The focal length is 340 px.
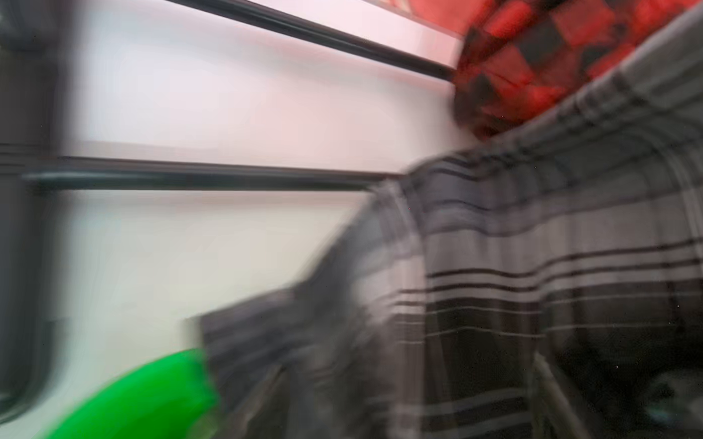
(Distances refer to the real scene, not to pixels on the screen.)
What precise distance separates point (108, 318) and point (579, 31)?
1.378 ft

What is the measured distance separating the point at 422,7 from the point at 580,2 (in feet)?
0.949

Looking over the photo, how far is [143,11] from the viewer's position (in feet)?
0.963

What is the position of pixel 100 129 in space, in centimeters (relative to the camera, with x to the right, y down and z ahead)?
(-17.3, -6.0, 25.8)

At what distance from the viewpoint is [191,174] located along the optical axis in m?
0.248

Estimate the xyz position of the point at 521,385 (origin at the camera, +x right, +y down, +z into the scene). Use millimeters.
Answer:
(68, 61, 129)

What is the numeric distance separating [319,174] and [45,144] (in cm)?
16.8

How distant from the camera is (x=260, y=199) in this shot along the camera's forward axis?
0.294 meters

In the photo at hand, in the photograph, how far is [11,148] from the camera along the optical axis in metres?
0.207

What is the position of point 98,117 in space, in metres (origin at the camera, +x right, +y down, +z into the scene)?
(-0.176, -0.068, 0.259)

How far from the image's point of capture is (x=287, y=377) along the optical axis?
0.099 meters

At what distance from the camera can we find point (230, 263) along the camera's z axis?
270 millimetres

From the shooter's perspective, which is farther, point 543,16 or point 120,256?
point 543,16

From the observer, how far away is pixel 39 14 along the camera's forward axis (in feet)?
0.715

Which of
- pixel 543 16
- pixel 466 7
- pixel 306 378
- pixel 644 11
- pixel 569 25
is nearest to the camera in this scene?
pixel 306 378

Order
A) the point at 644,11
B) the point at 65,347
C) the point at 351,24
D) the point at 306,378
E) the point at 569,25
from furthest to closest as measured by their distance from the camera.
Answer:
the point at 351,24 > the point at 569,25 > the point at 644,11 > the point at 65,347 > the point at 306,378

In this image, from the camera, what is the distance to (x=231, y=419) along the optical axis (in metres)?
0.080

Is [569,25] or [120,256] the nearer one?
[120,256]

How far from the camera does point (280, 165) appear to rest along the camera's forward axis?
1.019ft

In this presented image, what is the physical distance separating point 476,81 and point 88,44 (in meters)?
0.350

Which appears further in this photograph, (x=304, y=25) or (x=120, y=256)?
(x=304, y=25)

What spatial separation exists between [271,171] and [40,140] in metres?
0.130

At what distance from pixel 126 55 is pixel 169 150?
0.257 feet
